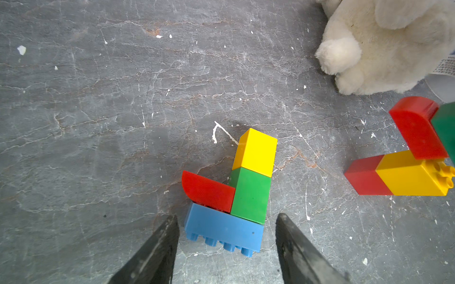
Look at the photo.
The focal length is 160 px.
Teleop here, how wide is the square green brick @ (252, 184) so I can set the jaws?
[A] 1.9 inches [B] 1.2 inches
[B] 1.2 inches
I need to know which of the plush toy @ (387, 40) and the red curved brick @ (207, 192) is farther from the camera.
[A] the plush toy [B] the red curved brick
[A] the plush toy
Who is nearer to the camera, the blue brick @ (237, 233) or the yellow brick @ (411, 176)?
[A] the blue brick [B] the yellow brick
[A] the blue brick
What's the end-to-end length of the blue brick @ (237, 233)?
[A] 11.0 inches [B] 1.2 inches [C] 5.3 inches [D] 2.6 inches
[D] 2.6 inches
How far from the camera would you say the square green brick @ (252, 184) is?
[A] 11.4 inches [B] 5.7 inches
[B] 5.7 inches
